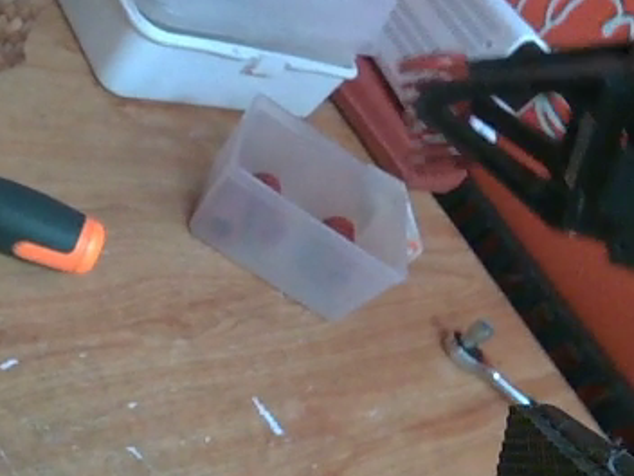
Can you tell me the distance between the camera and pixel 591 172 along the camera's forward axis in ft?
0.859

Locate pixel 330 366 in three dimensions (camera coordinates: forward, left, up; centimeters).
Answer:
(49.5, -0.8, -8.8)

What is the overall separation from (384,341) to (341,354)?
0.183 feet

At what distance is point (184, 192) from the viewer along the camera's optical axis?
512mm

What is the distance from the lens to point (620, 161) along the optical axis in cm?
24.8

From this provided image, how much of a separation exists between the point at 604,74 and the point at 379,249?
0.978ft

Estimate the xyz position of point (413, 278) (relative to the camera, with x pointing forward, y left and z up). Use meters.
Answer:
(0.645, -0.084, -0.035)

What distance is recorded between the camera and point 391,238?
0.538m

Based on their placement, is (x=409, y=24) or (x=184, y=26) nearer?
(x=184, y=26)

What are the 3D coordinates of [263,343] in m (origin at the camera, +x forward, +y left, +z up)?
(0.466, 0.036, -0.069)

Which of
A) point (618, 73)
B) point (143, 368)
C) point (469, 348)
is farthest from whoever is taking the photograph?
point (469, 348)

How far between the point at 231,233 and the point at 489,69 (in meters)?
0.238

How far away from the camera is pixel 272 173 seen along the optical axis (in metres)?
0.554

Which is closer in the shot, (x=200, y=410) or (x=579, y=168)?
(x=579, y=168)

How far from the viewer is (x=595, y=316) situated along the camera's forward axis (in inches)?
30.62

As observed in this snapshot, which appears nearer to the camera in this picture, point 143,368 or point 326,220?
point 143,368

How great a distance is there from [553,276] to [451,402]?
0.992 feet

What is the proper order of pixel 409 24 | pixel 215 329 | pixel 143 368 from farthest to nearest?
1. pixel 409 24
2. pixel 215 329
3. pixel 143 368

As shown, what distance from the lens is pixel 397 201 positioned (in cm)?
56.3

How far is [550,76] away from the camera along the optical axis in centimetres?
26.4

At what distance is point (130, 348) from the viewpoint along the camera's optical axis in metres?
0.391

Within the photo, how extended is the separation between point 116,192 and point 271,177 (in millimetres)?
132

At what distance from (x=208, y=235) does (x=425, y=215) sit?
32.5cm
